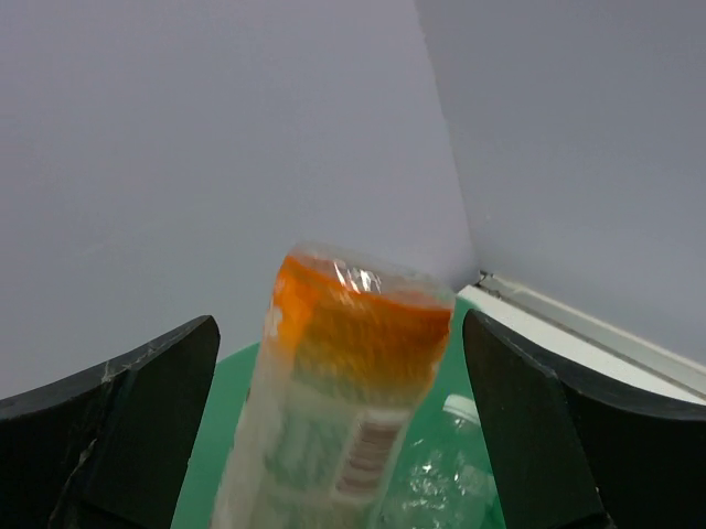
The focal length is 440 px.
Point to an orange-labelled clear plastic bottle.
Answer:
(353, 364)

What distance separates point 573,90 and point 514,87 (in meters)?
0.07

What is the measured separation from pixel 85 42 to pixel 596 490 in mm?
425

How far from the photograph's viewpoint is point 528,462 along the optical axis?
3.76 inches

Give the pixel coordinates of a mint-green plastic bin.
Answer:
(226, 413)

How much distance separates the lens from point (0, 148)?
33.3 cm

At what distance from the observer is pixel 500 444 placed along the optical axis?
0.12 metres

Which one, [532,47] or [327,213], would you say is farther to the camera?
[327,213]

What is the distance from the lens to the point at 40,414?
6.8cm

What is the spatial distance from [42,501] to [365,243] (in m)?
0.48

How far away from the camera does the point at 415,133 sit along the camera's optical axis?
52.9 centimetres

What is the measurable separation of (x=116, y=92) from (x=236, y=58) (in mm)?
108

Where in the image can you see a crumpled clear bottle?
(441, 468)

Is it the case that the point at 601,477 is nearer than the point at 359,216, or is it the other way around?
the point at 601,477

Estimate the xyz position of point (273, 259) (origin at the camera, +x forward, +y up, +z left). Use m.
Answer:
(0.486, 0.009, 0.091)

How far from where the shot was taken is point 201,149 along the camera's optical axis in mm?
409

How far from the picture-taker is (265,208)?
461mm

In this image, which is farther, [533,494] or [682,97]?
[682,97]

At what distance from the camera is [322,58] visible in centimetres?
43.9

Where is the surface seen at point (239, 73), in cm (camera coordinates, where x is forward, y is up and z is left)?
(40.4, 18.1, 10.7)
